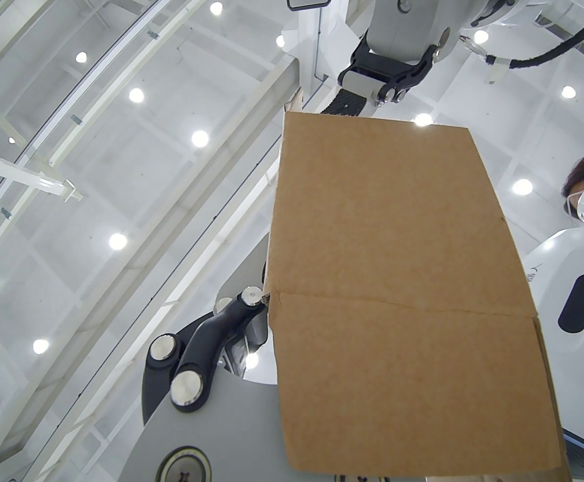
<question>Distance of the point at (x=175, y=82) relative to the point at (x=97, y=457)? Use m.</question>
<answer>around 6.16 metres</answer>
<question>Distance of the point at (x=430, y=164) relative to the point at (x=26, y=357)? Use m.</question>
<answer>around 5.80 metres</answer>
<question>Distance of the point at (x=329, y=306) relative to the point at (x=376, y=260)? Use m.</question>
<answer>around 0.02 metres</answer>
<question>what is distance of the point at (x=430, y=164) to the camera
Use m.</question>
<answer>around 0.09 metres</answer>
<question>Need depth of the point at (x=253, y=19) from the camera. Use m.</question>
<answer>around 3.22 metres</answer>
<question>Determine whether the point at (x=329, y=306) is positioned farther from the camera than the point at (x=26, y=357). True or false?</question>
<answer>false</answer>
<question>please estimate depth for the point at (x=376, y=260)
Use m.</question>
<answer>around 0.07 metres</answer>
